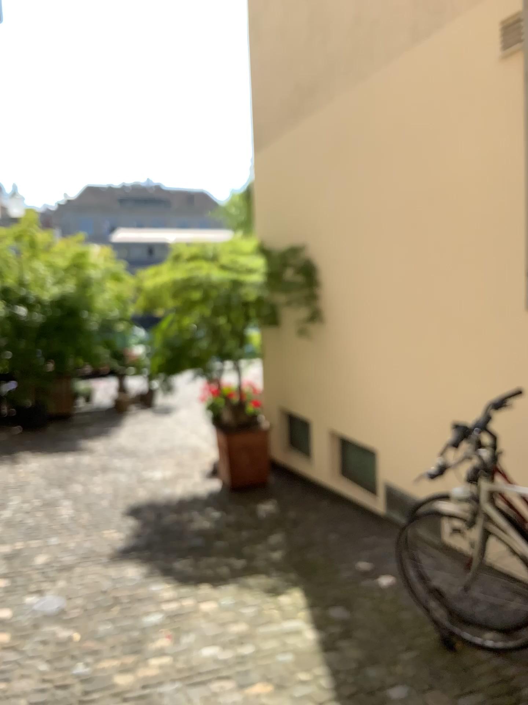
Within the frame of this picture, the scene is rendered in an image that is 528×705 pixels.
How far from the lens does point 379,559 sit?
3660 mm

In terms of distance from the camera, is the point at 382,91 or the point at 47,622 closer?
the point at 47,622

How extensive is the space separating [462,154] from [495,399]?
4.29 ft

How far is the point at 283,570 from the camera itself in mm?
3590

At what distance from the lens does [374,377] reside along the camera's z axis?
423 cm

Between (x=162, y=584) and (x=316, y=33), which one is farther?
(x=316, y=33)

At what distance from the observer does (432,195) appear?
347cm

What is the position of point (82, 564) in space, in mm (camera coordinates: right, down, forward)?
(-1159, 1358, 3811)

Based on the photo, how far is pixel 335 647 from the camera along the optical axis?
2.70m

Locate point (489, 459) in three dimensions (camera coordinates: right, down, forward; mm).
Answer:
(867, 422, 2318)

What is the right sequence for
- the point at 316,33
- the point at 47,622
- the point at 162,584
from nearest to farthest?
the point at 47,622
the point at 162,584
the point at 316,33

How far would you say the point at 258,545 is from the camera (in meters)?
4.02

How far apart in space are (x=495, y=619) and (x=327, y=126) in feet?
11.7

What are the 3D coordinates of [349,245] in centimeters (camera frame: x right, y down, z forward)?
(62, -77, 441)

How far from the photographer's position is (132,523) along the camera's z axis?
4.66 m

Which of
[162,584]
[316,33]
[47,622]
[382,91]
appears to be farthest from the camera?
[316,33]

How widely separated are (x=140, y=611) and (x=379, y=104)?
11.0 ft

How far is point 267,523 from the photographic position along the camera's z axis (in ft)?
14.7

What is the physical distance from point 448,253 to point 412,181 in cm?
56

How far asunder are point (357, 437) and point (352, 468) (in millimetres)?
275

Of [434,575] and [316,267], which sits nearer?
[434,575]

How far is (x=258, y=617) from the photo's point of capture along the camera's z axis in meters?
3.01

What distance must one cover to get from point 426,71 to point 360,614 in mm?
2980
